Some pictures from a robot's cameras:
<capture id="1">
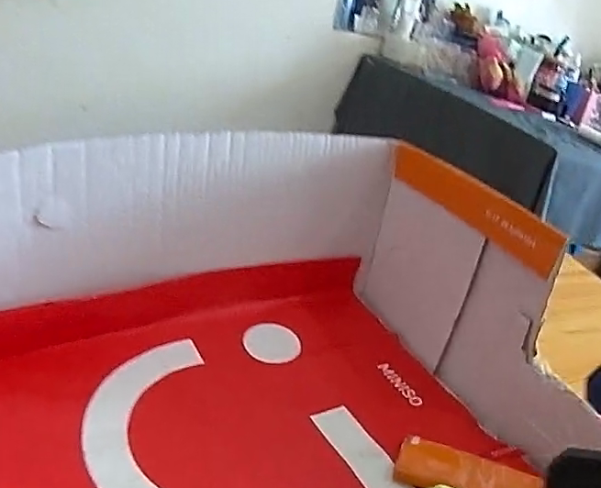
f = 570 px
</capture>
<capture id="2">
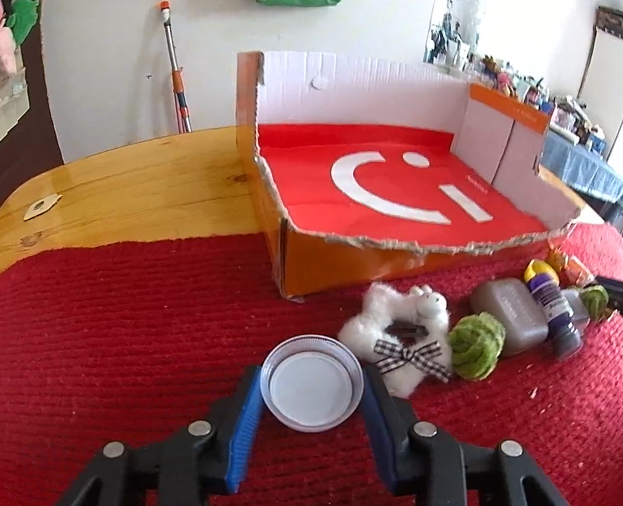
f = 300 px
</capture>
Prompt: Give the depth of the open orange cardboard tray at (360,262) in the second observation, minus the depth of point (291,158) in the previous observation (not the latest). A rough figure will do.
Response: -7 inches

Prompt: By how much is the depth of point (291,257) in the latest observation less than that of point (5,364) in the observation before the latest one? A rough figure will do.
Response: 5 inches

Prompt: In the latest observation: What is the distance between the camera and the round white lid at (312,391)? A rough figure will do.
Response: approximately 4 inches

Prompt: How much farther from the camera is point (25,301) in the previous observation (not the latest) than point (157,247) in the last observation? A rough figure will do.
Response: 3 inches

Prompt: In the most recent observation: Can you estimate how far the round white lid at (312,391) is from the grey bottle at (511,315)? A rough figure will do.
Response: approximately 5 inches

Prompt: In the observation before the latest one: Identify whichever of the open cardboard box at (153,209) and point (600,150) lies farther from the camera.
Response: point (600,150)

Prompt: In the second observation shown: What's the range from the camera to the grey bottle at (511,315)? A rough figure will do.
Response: approximately 6 inches

